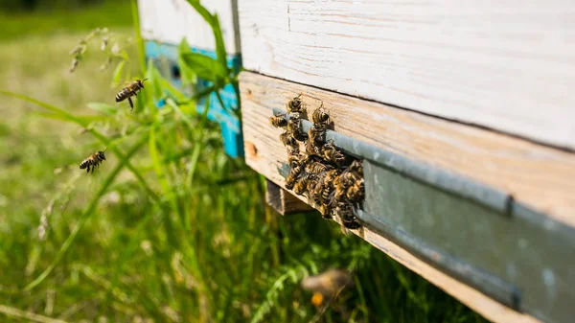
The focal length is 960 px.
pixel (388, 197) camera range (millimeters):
937
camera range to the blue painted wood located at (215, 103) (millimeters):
1417
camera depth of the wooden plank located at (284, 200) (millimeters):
1219
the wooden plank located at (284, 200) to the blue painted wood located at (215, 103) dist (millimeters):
260
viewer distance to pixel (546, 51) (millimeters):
787
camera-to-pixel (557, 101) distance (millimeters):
784
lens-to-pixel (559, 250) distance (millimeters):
783
